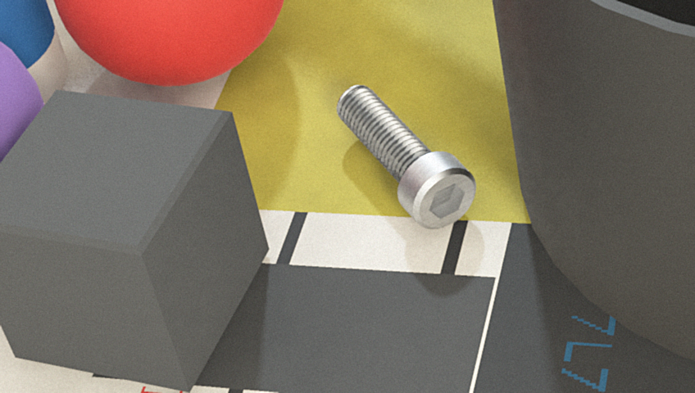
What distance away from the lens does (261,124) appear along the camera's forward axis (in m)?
0.441

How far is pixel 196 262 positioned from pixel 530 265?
0.274 ft

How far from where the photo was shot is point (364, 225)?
0.404 meters

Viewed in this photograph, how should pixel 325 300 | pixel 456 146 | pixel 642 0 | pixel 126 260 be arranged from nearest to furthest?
1. pixel 126 260
2. pixel 325 300
3. pixel 456 146
4. pixel 642 0

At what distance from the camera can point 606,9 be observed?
0.298 metres

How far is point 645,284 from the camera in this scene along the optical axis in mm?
347

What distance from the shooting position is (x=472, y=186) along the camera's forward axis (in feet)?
1.289

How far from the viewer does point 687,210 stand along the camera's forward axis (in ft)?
1.051

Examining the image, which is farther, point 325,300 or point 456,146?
point 456,146

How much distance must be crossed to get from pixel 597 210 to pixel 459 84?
4.13 inches

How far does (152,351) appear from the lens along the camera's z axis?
362mm

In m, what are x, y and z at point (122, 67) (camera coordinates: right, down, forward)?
(-0.063, -0.036, 0.437)

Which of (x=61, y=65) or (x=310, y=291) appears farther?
(x=61, y=65)

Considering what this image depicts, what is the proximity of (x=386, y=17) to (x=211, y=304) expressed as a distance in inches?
5.24

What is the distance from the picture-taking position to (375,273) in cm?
39.0

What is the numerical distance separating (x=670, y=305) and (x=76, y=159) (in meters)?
0.141

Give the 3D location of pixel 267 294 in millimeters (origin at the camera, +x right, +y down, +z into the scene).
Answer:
(-20, 25, 391)
